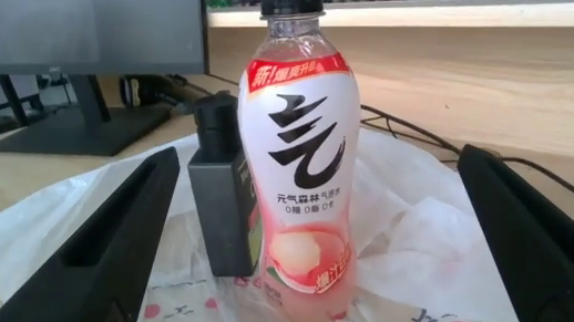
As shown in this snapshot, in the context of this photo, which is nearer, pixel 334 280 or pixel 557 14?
pixel 334 280

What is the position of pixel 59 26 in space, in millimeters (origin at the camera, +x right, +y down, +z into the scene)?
(-336, -200, 551)

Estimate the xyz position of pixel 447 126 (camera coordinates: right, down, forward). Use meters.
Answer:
(0.217, -0.046, 0.488)

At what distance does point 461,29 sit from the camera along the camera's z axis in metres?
0.43

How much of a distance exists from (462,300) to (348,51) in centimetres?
39.0

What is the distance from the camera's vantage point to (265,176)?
191 millimetres

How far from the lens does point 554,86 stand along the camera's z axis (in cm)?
40.8

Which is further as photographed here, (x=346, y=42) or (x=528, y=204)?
(x=346, y=42)

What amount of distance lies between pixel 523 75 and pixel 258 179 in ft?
1.25

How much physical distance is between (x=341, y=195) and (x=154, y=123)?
0.49 metres

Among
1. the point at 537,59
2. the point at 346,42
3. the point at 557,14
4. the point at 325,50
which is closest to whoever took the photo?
the point at 325,50

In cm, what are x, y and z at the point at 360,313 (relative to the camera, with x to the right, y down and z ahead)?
(5.1, 10.5, 24.4)

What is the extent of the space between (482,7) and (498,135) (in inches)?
7.70

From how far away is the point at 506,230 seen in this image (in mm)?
90

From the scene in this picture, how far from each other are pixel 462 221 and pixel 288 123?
135mm

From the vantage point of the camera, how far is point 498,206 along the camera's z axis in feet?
0.31

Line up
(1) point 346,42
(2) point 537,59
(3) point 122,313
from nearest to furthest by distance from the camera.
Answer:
1. (3) point 122,313
2. (2) point 537,59
3. (1) point 346,42

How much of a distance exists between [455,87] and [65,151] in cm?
55.3

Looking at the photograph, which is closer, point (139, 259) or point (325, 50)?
point (139, 259)

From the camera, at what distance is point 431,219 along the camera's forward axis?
0.784 ft

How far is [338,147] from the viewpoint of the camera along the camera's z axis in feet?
0.60

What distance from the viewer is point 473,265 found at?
0.686 ft

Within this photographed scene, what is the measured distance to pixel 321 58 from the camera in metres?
0.17
